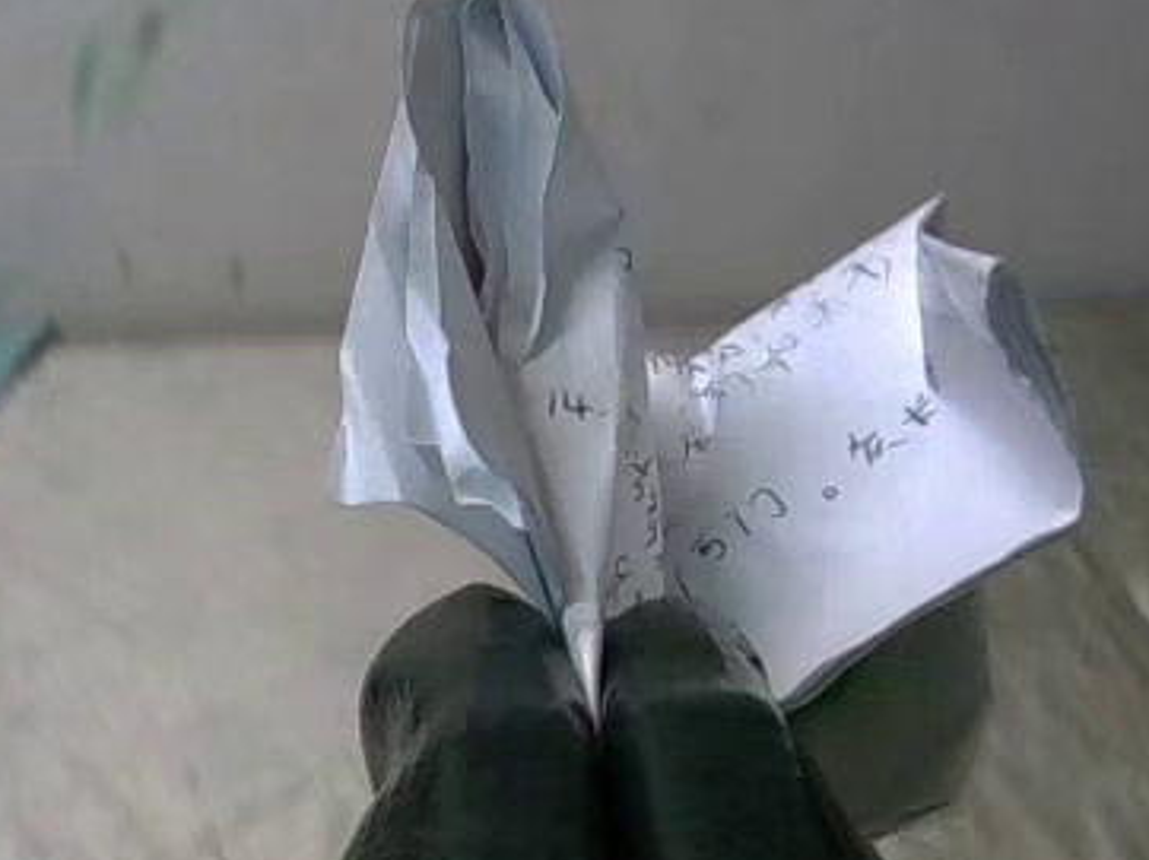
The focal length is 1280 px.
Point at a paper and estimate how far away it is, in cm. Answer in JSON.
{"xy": [817, 474], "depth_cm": 12.7}
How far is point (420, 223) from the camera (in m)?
0.107
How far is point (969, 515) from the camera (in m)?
0.117
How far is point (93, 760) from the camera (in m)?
0.749
